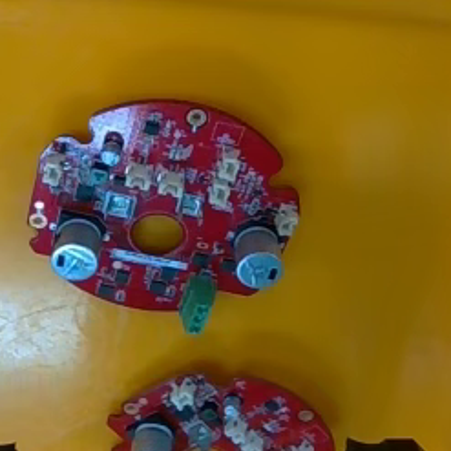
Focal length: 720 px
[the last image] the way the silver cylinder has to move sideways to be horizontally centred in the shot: right.
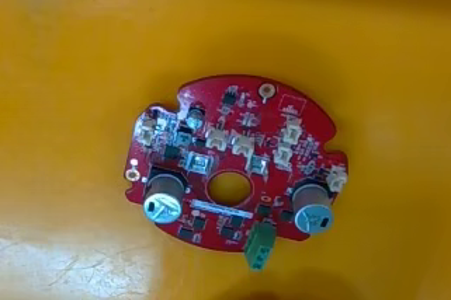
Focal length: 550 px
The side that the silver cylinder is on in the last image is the right.
